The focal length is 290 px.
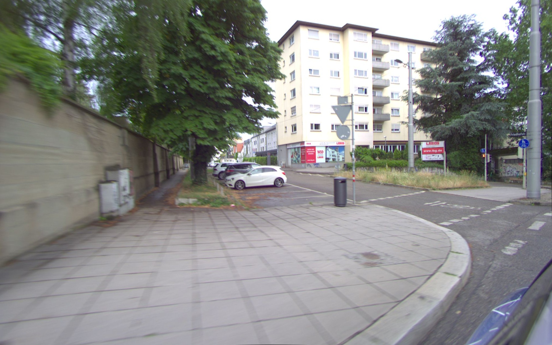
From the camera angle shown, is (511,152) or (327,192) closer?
(327,192)

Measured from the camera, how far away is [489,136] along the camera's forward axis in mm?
34481

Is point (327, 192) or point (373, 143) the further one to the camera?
point (373, 143)

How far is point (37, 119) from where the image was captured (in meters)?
4.98

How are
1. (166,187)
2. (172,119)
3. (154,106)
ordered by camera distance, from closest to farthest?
1. (172,119)
2. (154,106)
3. (166,187)

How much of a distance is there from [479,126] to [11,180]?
3797 cm

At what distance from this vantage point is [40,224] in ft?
16.1

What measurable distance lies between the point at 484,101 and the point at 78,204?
40.5m

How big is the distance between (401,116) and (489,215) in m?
45.4

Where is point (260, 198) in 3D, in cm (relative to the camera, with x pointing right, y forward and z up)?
(-58, 1398, -140)

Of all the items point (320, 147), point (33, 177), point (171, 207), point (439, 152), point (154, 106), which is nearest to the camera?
point (33, 177)

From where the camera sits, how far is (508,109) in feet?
118

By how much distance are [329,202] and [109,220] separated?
7626mm

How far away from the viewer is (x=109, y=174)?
8.69 m

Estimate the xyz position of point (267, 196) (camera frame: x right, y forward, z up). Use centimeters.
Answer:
(-24, 1481, -137)

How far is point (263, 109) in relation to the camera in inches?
586

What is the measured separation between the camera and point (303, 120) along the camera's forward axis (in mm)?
43404

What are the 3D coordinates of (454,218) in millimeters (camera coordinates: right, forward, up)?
(5334, 8377, -1384)

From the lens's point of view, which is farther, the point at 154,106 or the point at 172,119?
the point at 154,106

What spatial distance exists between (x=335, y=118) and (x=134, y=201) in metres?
37.7

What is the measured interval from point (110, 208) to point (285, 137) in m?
42.8

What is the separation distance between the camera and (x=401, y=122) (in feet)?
165

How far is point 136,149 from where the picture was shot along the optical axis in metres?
13.6
